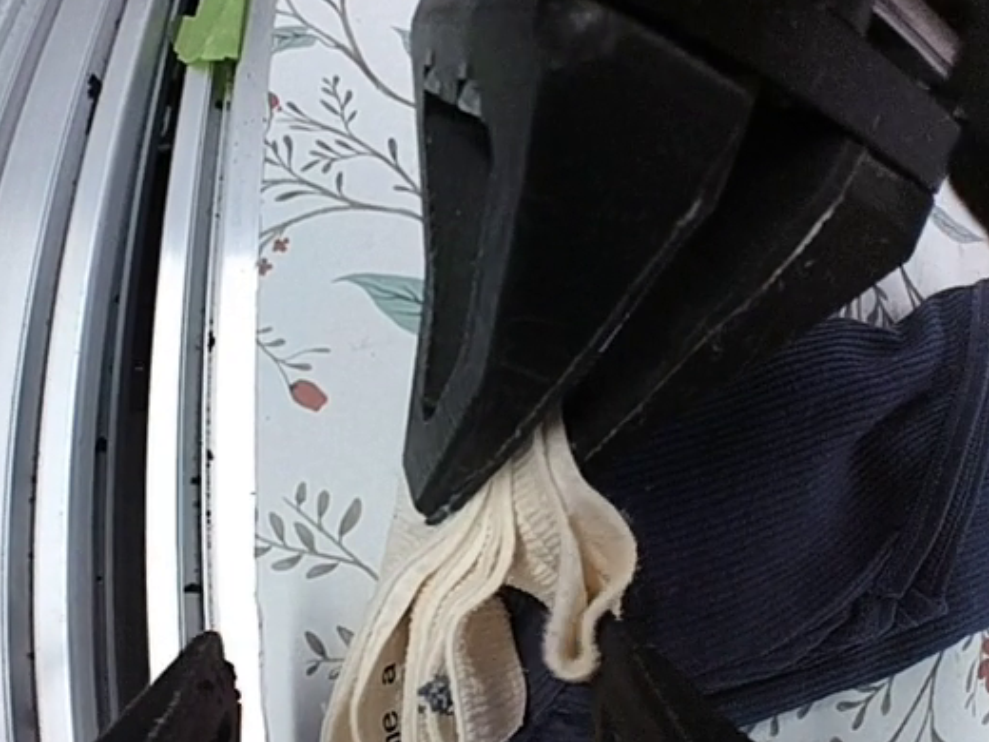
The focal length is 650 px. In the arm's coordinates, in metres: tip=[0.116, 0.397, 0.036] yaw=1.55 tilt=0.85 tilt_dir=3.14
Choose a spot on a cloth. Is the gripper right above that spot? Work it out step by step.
Cloth: at (816, 514)
Where the gripper would land: (413, 660)
Offset right in the picture: about 0.082 m
Offset up in the picture: about 0.019 m
Picture right, in the arm's axes = (cos(yaw), sin(yaw)) = (cos(1.55), sin(1.55)) = (0.021, 1.000)
Picture up, in the arm's axes = (-sin(yaw), cos(yaw)) = (-1.000, 0.021)
Move = offset right * picture right + offset up * picture up = 0.082 * (0.021, 1.000) + 0.019 * (-1.000, 0.021) = (-0.017, 0.082) m
Goal = tip + move = (0.116, 0.397) + (-0.017, 0.082) = (0.099, 0.479) m
Length of the move = sqrt((-0.017)^2 + 0.082^2) = 0.084 m
Lined up (within 0.02 m)? 0.084 >= 0.02, so no
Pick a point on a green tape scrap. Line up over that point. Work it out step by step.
Green tape scrap: at (213, 33)
Where the gripper would land: (413, 660)
Offset right in the picture: about -0.067 m
Offset up in the picture: about 0.188 m
Picture right, in the arm's axes = (cos(yaw), sin(yaw)) = (cos(1.55), sin(1.55)) = (0.021, 1.000)
Picture up, in the arm's axes = (-sin(yaw), cos(yaw)) = (-1.000, 0.021)
Move = offset right * picture right + offset up * picture up = -0.067 * (0.021, 1.000) + 0.188 * (-1.000, 0.021) = (-0.189, -0.063) m
Goal = tip + move = (0.116, 0.397) + (-0.189, -0.063) = (-0.073, 0.334) m
Length of the move = sqrt((-0.189)^2 + (-0.063)^2) = 0.199 m
Lined up before moving (within 0.02 m)? 0.199 >= 0.02, so no
